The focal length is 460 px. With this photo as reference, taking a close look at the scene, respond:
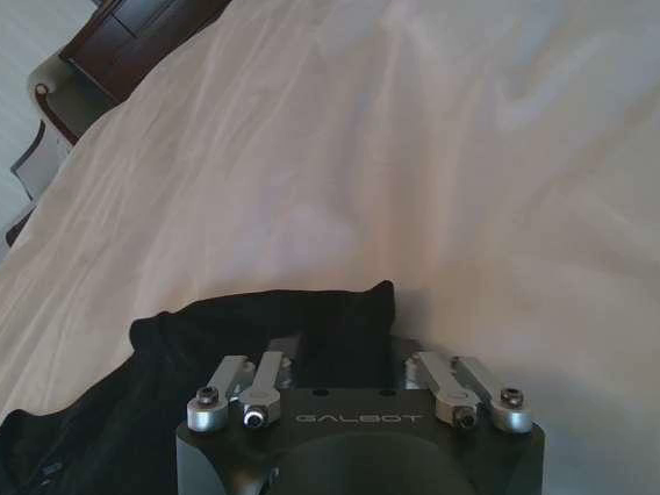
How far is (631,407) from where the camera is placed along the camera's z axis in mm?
125

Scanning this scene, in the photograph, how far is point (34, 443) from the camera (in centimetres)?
32.1

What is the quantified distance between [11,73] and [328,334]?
11.987 ft

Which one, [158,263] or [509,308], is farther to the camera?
[158,263]

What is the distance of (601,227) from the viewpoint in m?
0.16

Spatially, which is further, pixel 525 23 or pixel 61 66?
pixel 61 66

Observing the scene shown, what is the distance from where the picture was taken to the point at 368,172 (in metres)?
0.29

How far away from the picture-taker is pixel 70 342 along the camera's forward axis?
1.271 ft

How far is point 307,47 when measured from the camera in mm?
481

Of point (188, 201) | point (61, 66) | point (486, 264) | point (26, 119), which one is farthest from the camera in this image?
point (26, 119)

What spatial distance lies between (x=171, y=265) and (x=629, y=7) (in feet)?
1.09

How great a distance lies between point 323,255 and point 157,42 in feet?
8.94

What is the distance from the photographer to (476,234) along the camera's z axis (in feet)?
0.67

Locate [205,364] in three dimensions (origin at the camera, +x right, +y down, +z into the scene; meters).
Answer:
(-0.069, 0.065, 0.252)

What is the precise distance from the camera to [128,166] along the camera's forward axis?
648 mm

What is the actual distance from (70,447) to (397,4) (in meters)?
0.42

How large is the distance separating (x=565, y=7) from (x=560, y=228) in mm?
150

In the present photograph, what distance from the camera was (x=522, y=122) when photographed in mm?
224

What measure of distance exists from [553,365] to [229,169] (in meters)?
0.33

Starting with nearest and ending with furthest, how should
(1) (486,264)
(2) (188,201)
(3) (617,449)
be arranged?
(3) (617,449) → (1) (486,264) → (2) (188,201)

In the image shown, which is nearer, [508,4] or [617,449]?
[617,449]

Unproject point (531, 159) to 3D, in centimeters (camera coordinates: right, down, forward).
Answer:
(9.2, -4.0, 20.8)

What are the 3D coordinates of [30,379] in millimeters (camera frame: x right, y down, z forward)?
(-269, 119, 402)
